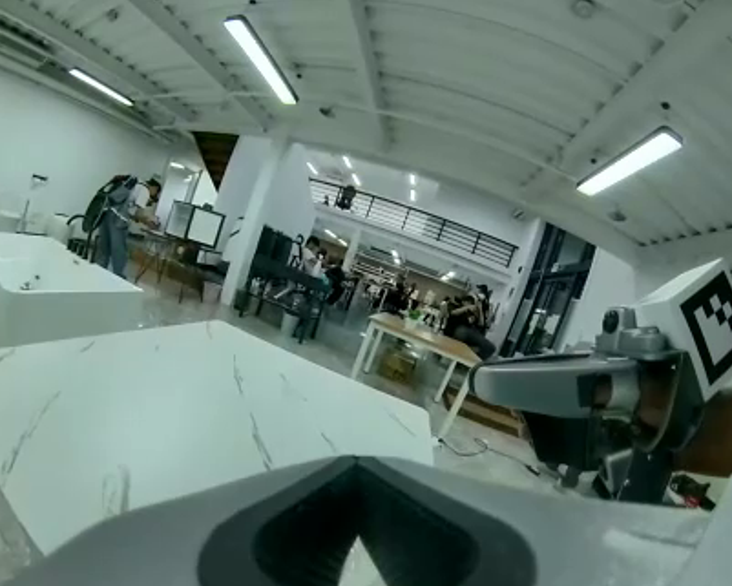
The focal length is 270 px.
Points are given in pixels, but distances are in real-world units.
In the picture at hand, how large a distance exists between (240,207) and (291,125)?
1493mm

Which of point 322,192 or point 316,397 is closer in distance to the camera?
point 316,397

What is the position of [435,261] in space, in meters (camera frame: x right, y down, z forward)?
(1.416, -0.644, 5.570)

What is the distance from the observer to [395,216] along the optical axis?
5243mm

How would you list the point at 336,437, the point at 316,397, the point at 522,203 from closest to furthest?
1. the point at 336,437
2. the point at 316,397
3. the point at 522,203

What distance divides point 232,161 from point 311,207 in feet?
5.26

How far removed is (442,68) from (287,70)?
5.442 feet

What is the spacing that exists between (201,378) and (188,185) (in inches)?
230.46

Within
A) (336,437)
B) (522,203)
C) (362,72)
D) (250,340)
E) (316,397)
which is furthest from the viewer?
(522,203)

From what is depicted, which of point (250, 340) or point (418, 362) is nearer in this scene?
point (250, 340)

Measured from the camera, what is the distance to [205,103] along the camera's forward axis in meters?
3.57

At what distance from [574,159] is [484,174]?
48.56 inches

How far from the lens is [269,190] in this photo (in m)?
3.74

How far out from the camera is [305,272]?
139.50 inches

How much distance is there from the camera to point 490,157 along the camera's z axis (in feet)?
10.08

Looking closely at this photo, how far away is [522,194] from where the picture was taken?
3.21m

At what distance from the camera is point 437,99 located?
7.794ft

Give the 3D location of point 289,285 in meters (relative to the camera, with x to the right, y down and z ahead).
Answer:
(-1.063, -0.110, 3.739)

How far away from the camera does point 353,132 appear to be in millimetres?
3470

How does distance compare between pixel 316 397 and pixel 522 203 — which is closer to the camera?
pixel 316 397

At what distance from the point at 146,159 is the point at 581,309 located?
850.2cm

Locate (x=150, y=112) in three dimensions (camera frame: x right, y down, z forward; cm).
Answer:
(-386.7, -342.8, 379.6)

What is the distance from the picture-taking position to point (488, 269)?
18.266ft
